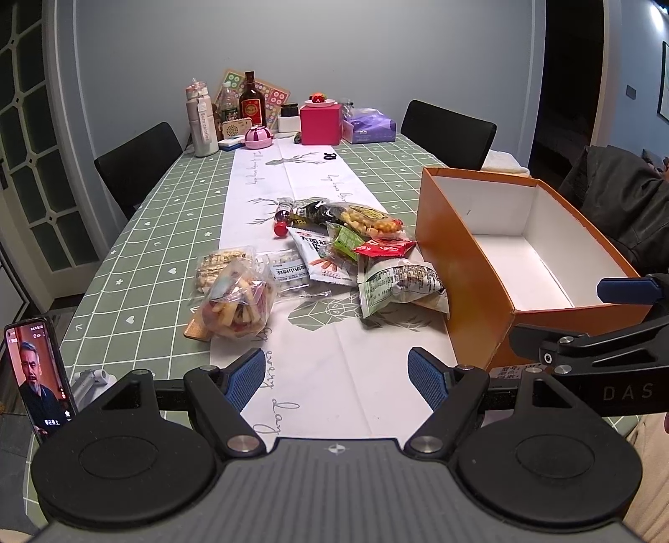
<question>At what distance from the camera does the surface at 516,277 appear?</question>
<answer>15.4 inches</answer>
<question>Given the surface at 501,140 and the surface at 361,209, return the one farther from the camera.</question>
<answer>the surface at 501,140</answer>
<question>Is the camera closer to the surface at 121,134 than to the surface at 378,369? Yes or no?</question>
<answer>no</answer>
